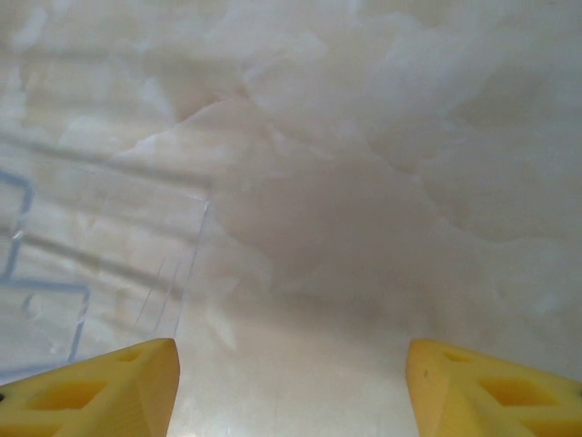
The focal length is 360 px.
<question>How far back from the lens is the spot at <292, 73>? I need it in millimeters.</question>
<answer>The spot at <292, 73> sits about 131 mm away.</answer>
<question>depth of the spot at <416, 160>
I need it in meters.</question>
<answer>Its depth is about 0.116 m.</answer>
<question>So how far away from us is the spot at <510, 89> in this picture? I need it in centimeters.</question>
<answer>Depth: 10.9 cm.</answer>
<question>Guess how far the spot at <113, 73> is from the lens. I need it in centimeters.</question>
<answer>About 15.8 cm.</answer>
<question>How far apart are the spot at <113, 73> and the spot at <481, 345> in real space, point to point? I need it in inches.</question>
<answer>7.0 in</answer>
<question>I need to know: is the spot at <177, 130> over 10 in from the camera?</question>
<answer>no</answer>
